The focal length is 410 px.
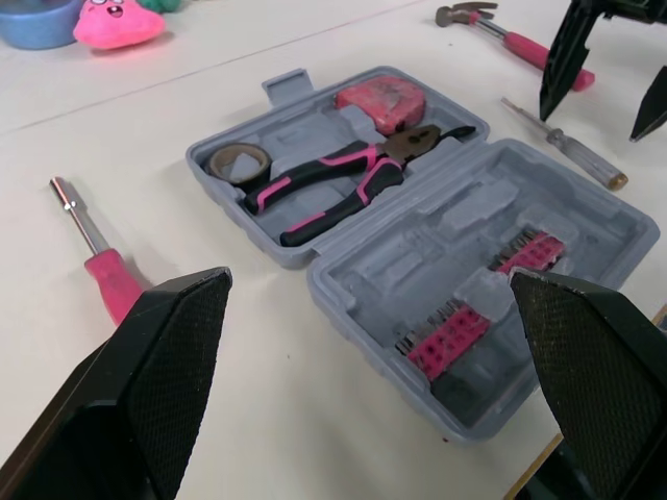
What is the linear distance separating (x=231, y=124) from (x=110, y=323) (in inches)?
7.19

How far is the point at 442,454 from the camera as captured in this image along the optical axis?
0.601 feet

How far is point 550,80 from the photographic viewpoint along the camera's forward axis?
314 mm

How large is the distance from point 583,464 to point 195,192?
0.854 ft

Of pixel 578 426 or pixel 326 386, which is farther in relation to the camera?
pixel 326 386

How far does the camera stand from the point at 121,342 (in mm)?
64

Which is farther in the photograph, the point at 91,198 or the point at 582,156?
the point at 582,156

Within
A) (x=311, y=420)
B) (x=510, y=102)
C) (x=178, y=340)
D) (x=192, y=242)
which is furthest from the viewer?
(x=510, y=102)

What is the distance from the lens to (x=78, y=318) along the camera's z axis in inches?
8.57

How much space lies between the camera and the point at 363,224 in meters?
0.24

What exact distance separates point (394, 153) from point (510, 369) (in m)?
0.16

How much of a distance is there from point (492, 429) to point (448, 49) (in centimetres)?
37.9

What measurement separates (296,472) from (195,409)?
0.392ft

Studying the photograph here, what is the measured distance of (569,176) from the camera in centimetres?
27.6

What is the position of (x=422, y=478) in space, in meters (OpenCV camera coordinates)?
(0.039, 0.100, 0.177)

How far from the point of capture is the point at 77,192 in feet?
0.91

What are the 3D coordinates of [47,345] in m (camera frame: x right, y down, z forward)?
(-0.145, 0.049, 0.207)

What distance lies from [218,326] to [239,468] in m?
0.12

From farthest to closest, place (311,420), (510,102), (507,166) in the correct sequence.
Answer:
(510,102), (507,166), (311,420)

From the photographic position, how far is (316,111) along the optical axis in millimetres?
324

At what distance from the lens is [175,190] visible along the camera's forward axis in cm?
28.0

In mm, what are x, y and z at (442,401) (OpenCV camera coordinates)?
(51, 72, 192)

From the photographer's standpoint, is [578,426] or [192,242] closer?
[578,426]
